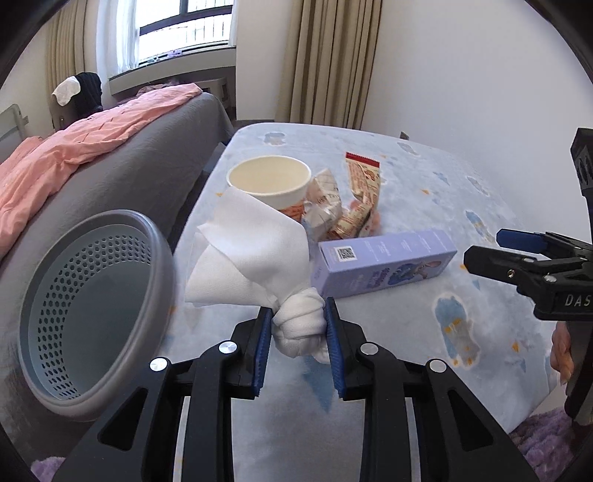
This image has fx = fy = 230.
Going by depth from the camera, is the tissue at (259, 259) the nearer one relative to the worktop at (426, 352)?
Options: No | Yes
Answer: Yes
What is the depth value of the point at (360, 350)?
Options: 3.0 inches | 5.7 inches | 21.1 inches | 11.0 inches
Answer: 3.0 inches
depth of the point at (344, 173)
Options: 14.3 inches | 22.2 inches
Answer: 14.3 inches
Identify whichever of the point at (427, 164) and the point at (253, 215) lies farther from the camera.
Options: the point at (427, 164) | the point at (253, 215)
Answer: the point at (427, 164)
